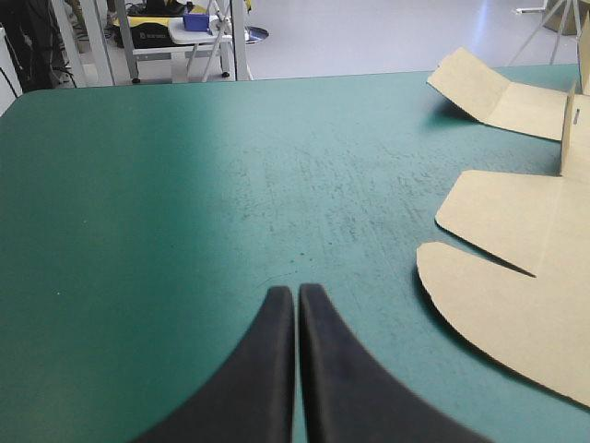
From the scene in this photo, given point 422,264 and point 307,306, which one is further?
point 422,264

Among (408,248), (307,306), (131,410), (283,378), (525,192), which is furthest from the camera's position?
(525,192)

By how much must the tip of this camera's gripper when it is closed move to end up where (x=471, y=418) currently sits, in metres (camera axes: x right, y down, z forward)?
(0.111, 0.106, 0.169)

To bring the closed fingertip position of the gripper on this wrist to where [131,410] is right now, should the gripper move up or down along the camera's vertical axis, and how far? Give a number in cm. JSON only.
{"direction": "down", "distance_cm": 10.3}

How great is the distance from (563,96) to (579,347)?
1.657 ft

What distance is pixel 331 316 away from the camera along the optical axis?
0.321ft

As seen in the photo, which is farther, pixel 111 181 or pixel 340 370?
pixel 111 181

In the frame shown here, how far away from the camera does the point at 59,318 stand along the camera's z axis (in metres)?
0.352

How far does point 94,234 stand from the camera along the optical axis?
434 millimetres

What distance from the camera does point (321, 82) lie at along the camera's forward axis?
2.479ft

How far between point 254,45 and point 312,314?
325.8cm

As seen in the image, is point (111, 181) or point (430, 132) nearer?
point (111, 181)

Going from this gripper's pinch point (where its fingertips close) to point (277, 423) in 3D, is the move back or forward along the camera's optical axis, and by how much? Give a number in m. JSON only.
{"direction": "back", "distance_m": 0.057}

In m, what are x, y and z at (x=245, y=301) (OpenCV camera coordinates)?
(-0.037, 0.082, 0.366)

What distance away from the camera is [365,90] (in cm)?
72.7

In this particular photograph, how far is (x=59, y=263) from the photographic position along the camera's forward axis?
0.402 metres

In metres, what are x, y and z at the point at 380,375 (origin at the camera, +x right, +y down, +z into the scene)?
(0.015, 0.029, 0.076)

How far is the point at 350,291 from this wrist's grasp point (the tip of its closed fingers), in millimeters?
263

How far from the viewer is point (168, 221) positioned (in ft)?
1.476

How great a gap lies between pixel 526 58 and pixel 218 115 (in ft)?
9.043

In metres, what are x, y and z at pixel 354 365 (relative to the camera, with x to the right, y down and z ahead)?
(0.011, 0.029, 0.078)

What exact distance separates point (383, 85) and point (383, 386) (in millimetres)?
720

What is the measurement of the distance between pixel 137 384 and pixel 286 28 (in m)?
3.491

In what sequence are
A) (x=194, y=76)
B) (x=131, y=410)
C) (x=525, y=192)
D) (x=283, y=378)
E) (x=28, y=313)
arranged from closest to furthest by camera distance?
(x=283, y=378), (x=131, y=410), (x=28, y=313), (x=525, y=192), (x=194, y=76)

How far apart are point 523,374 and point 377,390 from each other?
0.976 feet

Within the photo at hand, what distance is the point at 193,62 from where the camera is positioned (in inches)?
109.04

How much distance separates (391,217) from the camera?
1.499ft
